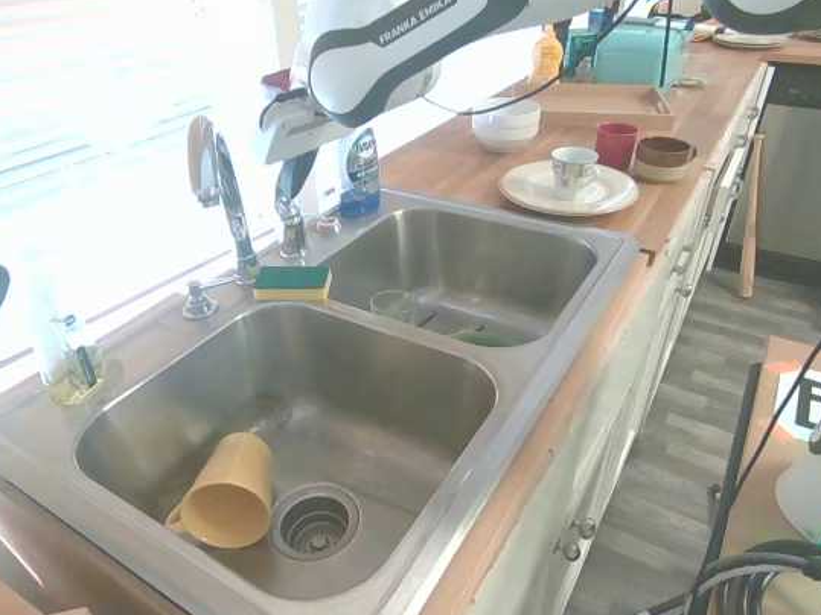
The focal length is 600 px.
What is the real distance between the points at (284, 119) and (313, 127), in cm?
7.2
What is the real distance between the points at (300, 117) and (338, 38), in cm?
17.2
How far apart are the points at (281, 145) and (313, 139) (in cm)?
6.6
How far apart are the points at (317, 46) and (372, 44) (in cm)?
6.9
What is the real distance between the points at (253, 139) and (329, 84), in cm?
17.8
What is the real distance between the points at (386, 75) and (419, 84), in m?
0.098
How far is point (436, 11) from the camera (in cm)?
55.9
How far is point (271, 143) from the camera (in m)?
0.756
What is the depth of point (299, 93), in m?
0.755
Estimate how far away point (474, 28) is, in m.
0.555
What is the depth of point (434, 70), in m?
0.708
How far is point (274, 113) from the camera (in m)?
0.739
